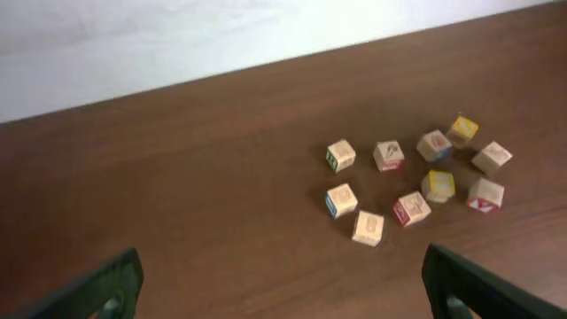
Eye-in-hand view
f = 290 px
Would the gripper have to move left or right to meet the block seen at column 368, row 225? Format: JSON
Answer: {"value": "right"}
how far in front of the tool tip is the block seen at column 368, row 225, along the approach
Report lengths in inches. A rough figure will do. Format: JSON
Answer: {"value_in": 8}
